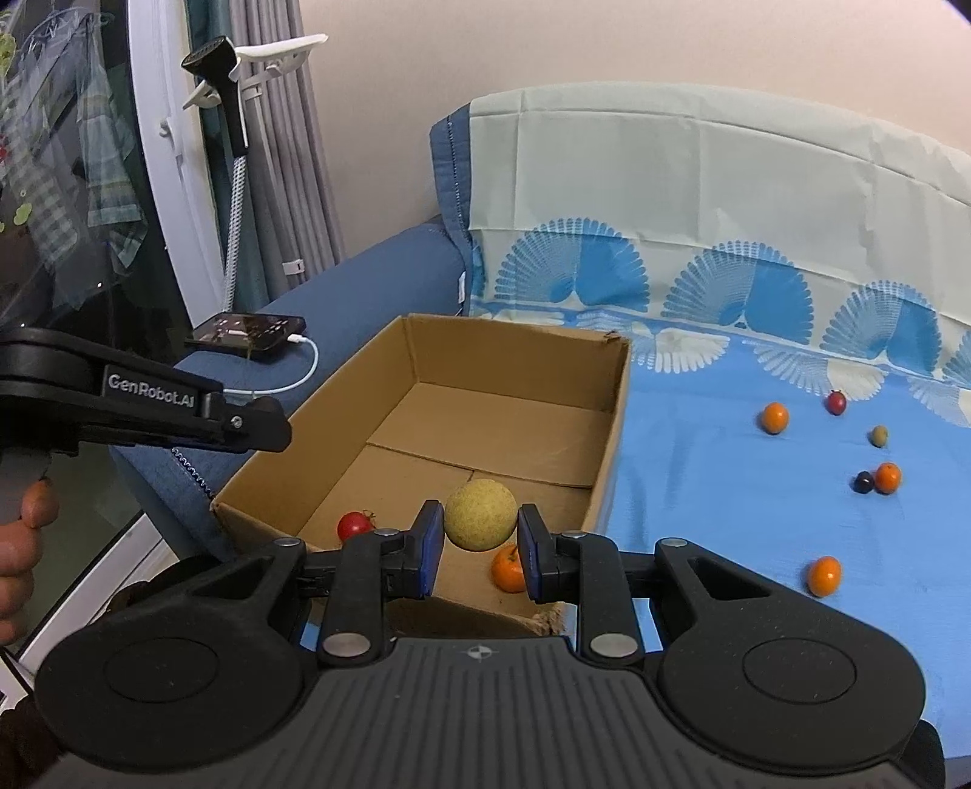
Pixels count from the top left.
Operator: If this photo were printed on thin paper and viewed through the back against a light, would the yellow fruit near [480, 510] appear to the left or right of the red fruit near [834, 401]?
Robot: Right.
Operator: Which of the armrest near [409, 272] or the yellow fruit near [480, 510] has the larger y coordinate if y increases downward in the image?
Robot: The yellow fruit.
Operator: False or true: from the camera, it is false that the red fruit near [834, 401] is left of the armrest near [409, 272]?
Robot: True.
Operator: If the lens is focused on the yellow fruit near [480, 510], should I tell the photographer to turn the focus nearer or farther to sharpen the armrest near [409, 272]?
Robot: Farther.
